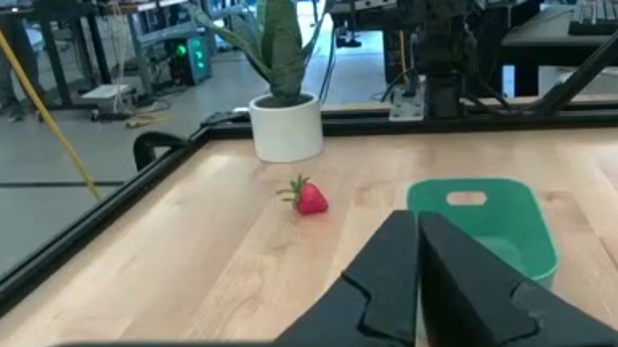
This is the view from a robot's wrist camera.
Input: left or right for the strawberry seen at column 309, row 200
Output: left
Input: How far in the gripper's pointing direction does the strawberry seen at column 309, row 200 lie beyond the fingertips? I need it in millimetres. Just the number.
Output: 393
